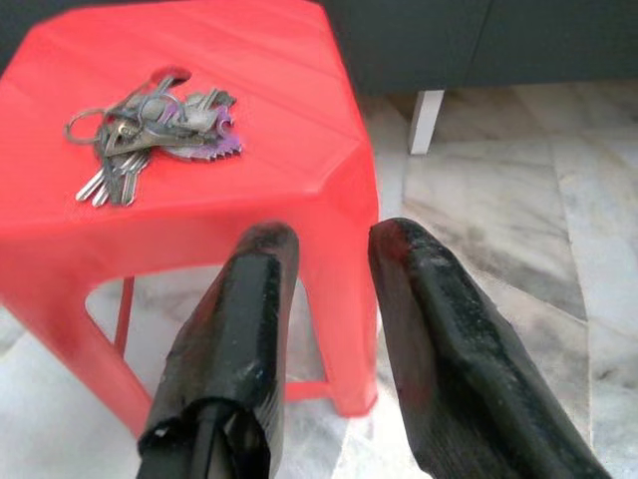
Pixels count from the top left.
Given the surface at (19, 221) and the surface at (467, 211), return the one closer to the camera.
the surface at (19, 221)
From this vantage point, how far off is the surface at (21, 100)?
291 mm
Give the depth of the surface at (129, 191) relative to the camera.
227 mm
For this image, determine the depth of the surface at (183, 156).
238 mm
